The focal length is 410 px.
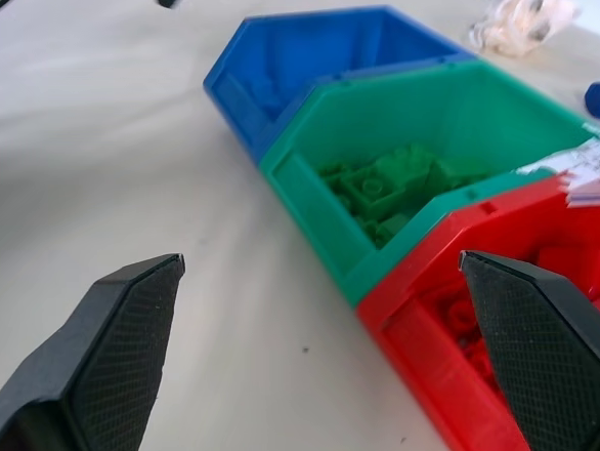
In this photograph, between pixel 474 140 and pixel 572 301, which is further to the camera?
pixel 474 140

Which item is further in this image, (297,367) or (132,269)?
(297,367)

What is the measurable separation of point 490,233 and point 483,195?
17mm

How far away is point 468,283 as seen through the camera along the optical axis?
0.333ft

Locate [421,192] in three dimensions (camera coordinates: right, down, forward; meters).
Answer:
(0.084, -0.023, 0.281)

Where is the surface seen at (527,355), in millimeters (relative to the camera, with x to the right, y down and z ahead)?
(42, 24, 73)

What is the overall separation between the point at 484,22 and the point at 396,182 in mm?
399

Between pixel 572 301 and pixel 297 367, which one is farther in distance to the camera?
pixel 297 367

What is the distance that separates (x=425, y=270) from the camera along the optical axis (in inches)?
6.68

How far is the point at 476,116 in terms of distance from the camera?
306 millimetres

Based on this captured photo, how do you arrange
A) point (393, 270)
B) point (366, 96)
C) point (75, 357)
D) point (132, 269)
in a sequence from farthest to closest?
point (366, 96)
point (393, 270)
point (132, 269)
point (75, 357)

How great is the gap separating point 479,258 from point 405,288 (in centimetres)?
8.0

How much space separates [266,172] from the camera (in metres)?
0.262

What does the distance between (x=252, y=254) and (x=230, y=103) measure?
0.124 metres

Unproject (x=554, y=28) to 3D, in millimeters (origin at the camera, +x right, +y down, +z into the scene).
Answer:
(318, -247, 501)

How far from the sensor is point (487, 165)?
304 mm

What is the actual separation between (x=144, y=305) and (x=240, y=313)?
162 mm

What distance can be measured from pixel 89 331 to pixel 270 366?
16.0cm

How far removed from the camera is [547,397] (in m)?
0.068

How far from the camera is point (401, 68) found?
0.271 metres

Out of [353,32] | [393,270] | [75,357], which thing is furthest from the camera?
[353,32]

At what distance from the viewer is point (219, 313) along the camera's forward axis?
0.235 metres

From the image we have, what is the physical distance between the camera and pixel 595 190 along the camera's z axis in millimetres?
200
